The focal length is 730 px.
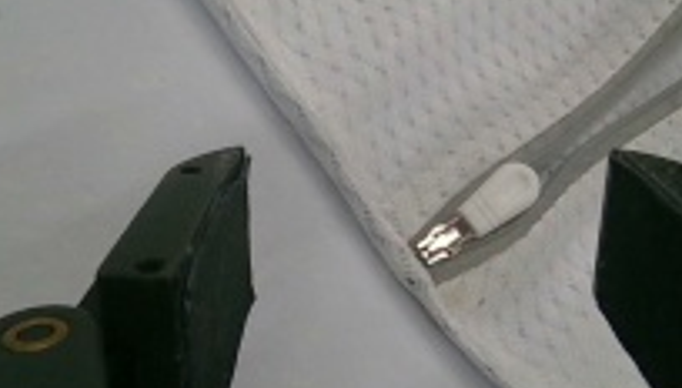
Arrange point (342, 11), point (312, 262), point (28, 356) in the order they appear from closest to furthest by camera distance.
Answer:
point (28, 356) → point (312, 262) → point (342, 11)

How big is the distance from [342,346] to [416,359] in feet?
0.055

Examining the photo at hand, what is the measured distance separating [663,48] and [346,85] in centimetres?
10.2

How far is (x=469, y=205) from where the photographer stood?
0.549 feet

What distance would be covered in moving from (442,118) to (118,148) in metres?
0.077

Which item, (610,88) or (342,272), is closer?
(342,272)

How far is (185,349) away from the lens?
0.245ft

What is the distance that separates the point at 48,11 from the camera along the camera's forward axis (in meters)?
0.156

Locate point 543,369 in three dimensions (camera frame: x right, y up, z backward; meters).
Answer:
(0.046, -0.040, -0.164)

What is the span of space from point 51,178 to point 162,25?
4.3 cm

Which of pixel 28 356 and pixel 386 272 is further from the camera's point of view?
pixel 386 272

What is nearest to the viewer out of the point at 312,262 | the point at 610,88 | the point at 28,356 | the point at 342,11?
the point at 28,356

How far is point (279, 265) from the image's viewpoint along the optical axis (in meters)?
0.154

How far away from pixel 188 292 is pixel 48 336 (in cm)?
1.4

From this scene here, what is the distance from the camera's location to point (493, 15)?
0.641 ft

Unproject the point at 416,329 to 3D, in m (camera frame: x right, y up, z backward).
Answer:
(0.017, -0.030, -0.159)

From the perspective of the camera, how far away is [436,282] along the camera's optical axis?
0.162 meters

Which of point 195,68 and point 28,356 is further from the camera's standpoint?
point 195,68

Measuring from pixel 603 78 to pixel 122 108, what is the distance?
12.7 centimetres

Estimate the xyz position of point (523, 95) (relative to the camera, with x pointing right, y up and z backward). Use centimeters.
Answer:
(4.8, 2.6, -18.9)

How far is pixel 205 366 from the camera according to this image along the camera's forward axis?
3.22 inches

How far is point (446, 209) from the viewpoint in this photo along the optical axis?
0.169 meters

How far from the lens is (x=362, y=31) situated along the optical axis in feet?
0.584
